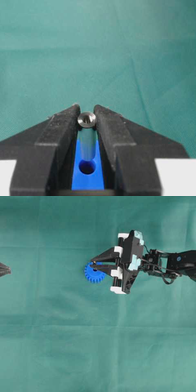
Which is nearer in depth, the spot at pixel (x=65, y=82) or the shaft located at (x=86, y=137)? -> shaft located at (x=86, y=137)
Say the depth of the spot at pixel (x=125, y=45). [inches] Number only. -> 14.0
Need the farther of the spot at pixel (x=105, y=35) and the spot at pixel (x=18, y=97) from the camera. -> spot at pixel (x=105, y=35)
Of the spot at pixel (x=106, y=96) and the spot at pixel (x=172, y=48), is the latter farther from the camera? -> yes
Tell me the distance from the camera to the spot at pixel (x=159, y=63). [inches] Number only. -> 13.4
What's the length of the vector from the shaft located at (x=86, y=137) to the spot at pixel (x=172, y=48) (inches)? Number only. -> 9.7
